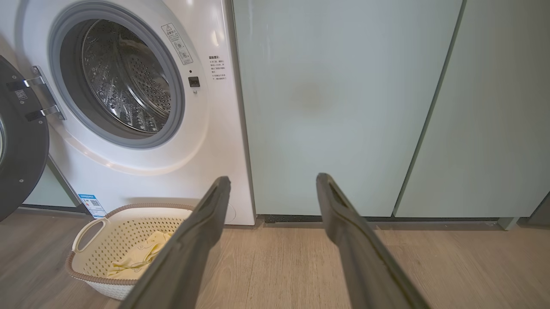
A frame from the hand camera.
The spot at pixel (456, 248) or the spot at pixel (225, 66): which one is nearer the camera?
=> the spot at pixel (225, 66)
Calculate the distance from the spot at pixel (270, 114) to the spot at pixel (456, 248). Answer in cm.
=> 69.9 centimeters
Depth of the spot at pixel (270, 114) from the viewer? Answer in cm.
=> 49.0 centimeters
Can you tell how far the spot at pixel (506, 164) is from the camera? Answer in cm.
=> 51.9 centimeters
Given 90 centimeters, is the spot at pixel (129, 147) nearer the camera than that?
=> yes
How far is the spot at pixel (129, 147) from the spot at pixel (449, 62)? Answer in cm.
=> 79.4 centimeters
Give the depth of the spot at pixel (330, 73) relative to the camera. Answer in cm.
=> 43.5 centimeters
